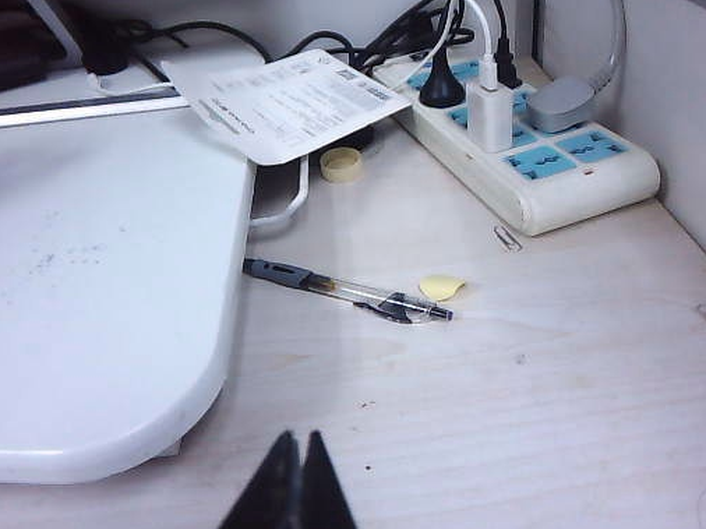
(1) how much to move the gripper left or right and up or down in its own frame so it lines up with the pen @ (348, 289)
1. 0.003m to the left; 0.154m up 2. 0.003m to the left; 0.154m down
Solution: 2
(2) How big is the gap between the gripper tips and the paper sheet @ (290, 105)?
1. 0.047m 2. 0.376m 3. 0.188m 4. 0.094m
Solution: 2
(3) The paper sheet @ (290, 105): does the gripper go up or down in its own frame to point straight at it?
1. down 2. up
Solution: 1
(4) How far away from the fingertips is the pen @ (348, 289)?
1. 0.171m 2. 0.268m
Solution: 2
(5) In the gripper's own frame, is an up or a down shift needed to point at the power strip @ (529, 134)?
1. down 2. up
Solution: 1
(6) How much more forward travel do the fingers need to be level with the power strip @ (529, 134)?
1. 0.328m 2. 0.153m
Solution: 1
